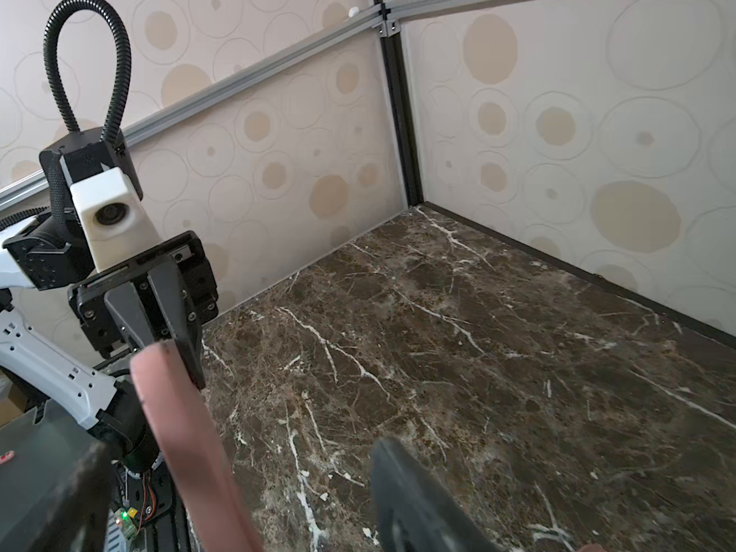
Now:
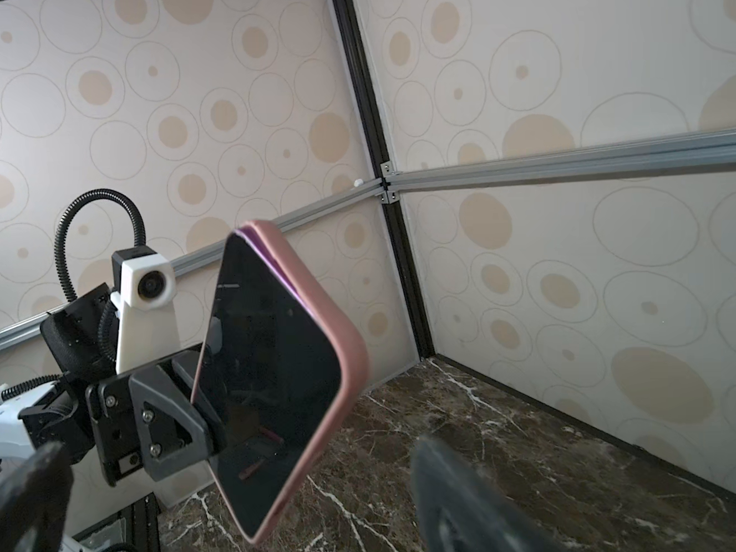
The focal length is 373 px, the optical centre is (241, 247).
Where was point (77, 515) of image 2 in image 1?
[94, 351]
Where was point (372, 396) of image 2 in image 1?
[356, 243]
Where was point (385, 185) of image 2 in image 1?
[385, 12]
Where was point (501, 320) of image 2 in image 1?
[491, 163]
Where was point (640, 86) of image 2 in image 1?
out of view
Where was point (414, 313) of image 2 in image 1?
[406, 161]
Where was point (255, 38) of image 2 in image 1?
out of view
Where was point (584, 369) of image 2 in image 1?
[564, 206]
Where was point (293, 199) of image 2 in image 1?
[278, 38]
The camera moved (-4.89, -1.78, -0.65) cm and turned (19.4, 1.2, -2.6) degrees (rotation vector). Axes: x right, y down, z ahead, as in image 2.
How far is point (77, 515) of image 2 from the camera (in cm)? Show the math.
In image 1: (94, 351)
Lens distortion: small, but non-square pixels can throw off triangulation
Depth by eye ≈ 76.5 cm
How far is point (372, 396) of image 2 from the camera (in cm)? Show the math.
In image 1: (356, 243)
Lens distortion: small, but non-square pixels can throw off triangulation
Depth by eye ≈ 85.1 cm
